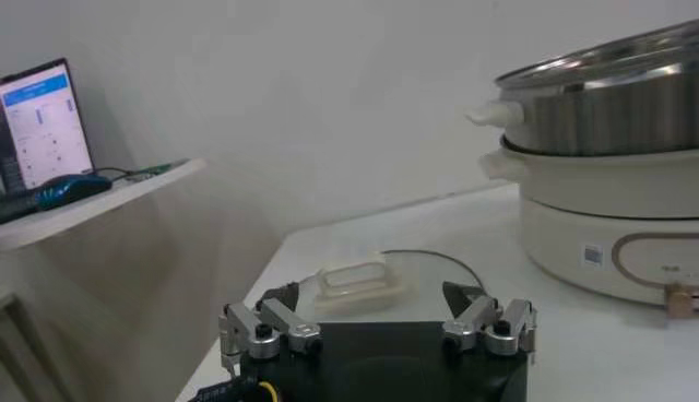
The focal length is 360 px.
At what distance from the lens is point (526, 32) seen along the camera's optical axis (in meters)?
0.63

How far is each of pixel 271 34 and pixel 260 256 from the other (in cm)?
48.4

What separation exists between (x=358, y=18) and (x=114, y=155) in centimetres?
63.4

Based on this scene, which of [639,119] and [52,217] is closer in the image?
[639,119]

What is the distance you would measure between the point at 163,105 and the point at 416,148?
0.55 metres

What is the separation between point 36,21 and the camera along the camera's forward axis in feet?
2.50

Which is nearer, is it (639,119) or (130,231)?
(639,119)

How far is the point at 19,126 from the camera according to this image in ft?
2.49

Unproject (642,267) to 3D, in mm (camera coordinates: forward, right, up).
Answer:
(304, 250, -51)

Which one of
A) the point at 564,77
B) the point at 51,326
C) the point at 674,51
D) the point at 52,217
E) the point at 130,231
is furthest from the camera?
the point at 51,326

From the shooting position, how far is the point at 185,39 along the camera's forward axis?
725mm

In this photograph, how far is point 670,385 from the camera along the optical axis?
0.25 m

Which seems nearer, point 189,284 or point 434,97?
point 434,97

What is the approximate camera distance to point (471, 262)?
47.8 centimetres

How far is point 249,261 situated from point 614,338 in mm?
735

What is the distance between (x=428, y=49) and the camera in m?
0.66

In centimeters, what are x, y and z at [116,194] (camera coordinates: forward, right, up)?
(47.5, -31.0, 1.6)

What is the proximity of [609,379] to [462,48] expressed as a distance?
56.5 cm

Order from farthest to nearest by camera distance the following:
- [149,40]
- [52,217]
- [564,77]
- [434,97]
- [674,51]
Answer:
[149,40] > [434,97] > [52,217] > [564,77] > [674,51]

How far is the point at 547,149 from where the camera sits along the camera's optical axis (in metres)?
0.34

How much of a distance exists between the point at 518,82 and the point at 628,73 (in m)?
0.09

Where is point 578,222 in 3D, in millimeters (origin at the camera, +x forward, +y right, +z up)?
(335, 214, -14)

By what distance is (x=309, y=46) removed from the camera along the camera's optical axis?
0.69m
